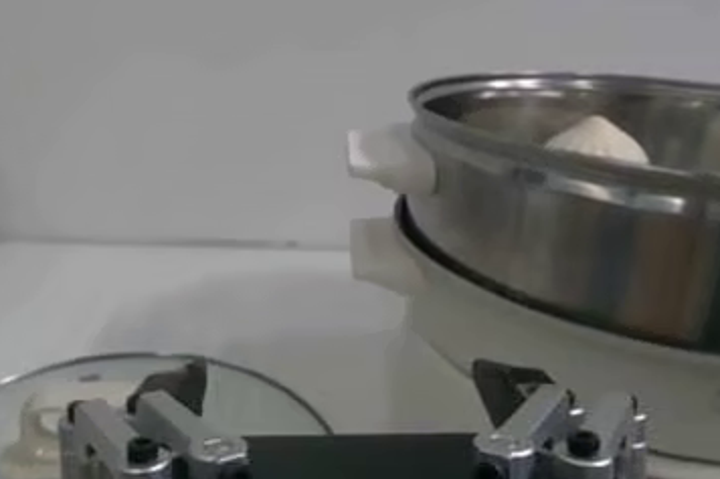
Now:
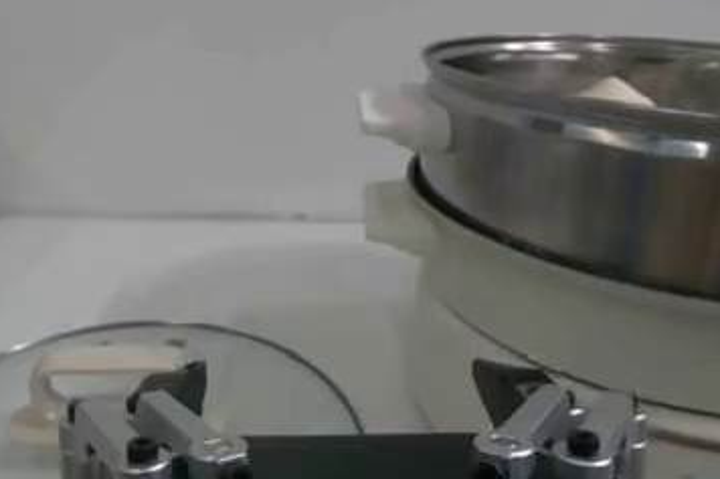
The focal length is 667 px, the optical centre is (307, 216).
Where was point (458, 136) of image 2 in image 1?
[442, 180]
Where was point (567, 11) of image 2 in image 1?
[554, 44]
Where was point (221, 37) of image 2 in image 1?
[214, 67]
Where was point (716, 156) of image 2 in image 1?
[691, 211]
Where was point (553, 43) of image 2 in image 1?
[538, 81]
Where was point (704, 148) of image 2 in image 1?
[680, 203]
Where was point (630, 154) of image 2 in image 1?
[608, 207]
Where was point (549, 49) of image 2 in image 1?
[534, 87]
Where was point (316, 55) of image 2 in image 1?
[308, 86]
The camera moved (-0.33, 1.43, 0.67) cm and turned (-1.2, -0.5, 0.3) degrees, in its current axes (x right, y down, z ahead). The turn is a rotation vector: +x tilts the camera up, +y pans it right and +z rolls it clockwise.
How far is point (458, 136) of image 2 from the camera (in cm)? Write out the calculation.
Same point in image 1: (442, 180)
Lens distortion: small
Corrected for the turn = (442, 180) rotated by (1.2, 0.5, -0.3) degrees = (448, 165)
Parallax in y = 165 − 136 = 29 px
Pixels from centre = 165 − 216 = -51 px
Depth = (focal length × move down − pixels from centre × move ahead) / parallax = (667 × 1.43 − (-51) × 0.67) / 29 = (953.81 − (-34.17)) / 29 = 987.98 / 29 = 34.1 cm
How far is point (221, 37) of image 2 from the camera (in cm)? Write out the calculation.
Same point in image 1: (214, 67)
Lens distortion: small
Corrected for the turn = (214, 67) rotated by (1.2, 0.5, -0.3) degrees = (219, 53)
Parallax in y = 53 − 37 = 16 px
Pixels from centre = 53 − 216 = -163 px
Depth = (focal length × move down − pixels from centre × move ahead) / parallax = (667 × 1.43 − (-163) × 0.67) / 16 = (953.81 − (-109.21)) / 16 = 1063.02 / 16 = 66.4 cm
